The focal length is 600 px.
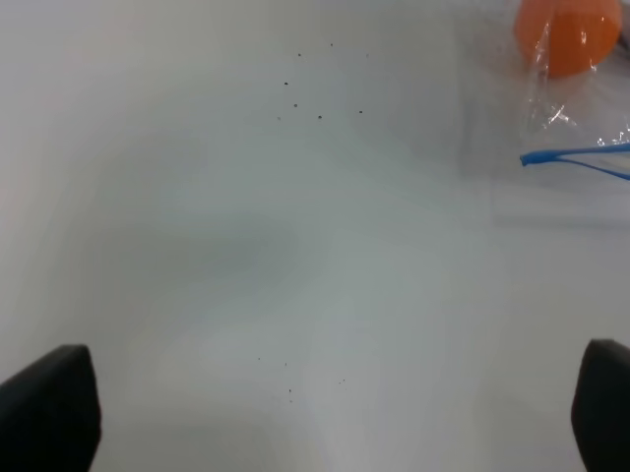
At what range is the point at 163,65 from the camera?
0.507 m

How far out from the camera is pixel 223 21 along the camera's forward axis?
53.8cm

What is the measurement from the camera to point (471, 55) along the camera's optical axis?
514 millimetres

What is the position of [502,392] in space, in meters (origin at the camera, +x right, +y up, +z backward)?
(0.112, -0.095, -0.359)

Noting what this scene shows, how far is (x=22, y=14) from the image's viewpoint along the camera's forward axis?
0.542m

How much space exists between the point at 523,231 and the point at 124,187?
0.287 meters

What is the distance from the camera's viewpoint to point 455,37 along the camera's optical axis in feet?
1.727

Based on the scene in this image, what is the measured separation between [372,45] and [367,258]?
21.3 centimetres

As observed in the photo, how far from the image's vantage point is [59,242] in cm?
41.5

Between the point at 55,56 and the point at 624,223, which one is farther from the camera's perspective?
the point at 55,56

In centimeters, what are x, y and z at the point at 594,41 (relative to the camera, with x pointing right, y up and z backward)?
(22.8, 15.6, -49.1)

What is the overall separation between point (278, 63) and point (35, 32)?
0.708 ft

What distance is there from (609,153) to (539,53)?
0.111 meters

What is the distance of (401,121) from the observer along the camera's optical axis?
47.5 cm

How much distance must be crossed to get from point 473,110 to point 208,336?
274 mm

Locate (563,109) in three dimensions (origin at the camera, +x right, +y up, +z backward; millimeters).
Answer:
(199, 99, -482)

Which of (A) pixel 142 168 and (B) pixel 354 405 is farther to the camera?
(A) pixel 142 168

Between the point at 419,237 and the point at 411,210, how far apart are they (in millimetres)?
23

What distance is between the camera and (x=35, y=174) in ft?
1.463

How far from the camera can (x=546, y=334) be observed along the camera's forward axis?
0.379 meters

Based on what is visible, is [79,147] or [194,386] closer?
[194,386]
